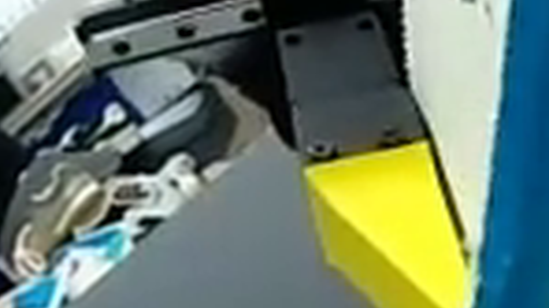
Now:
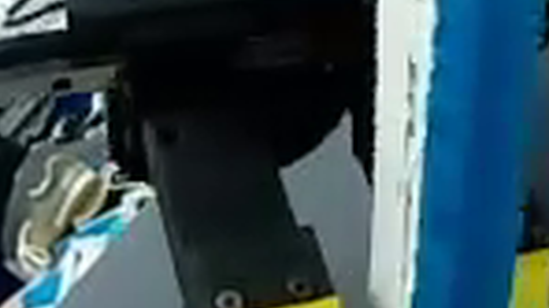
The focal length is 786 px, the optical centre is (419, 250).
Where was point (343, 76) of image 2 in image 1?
moved
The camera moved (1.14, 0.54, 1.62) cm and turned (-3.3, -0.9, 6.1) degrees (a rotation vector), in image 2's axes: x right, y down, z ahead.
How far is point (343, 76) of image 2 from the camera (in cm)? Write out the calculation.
Same point in image 1: it moved, so can't triangulate
Depth ~ 16.2 cm
